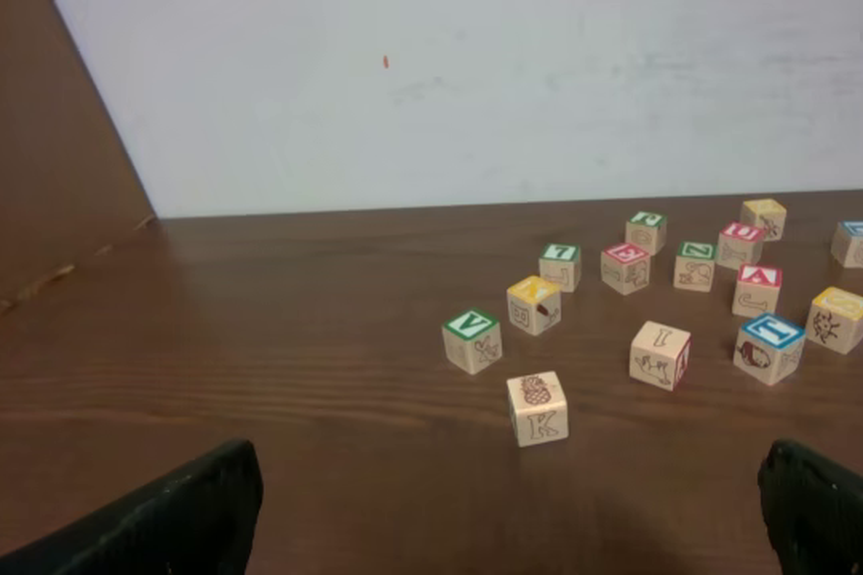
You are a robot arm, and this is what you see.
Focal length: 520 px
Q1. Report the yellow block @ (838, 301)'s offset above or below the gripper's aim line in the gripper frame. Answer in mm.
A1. down by 91 mm

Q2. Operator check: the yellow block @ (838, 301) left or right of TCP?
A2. right

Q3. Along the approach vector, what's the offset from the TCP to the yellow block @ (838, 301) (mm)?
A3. 242 mm

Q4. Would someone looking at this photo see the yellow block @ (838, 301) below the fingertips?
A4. no

